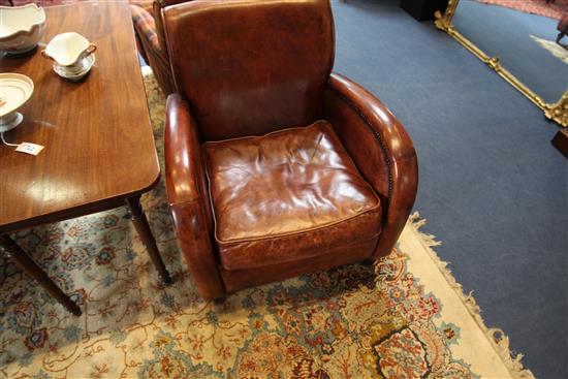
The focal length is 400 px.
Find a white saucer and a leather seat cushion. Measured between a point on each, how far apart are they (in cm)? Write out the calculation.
White saucer: at (77, 70), depth ~ 143.6 cm
Leather seat cushion: at (287, 197), depth ~ 139.1 cm
Difference in the image plane ~ 87.7 cm
Depth difference = 143.6 - 139.1 = 4.5 cm
Distance = sqrt(difference in the image plane**2 + depth difference**2) = sqrt(87.7**2 + 4.5**2) = 87.8 cm
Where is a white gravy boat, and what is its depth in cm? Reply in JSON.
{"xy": [68, 49], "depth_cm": 147.4}
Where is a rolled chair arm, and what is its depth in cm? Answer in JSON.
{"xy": [189, 197], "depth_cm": 114.9}
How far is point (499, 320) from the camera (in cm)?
158.0
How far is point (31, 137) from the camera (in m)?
1.25
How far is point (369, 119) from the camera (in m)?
1.40
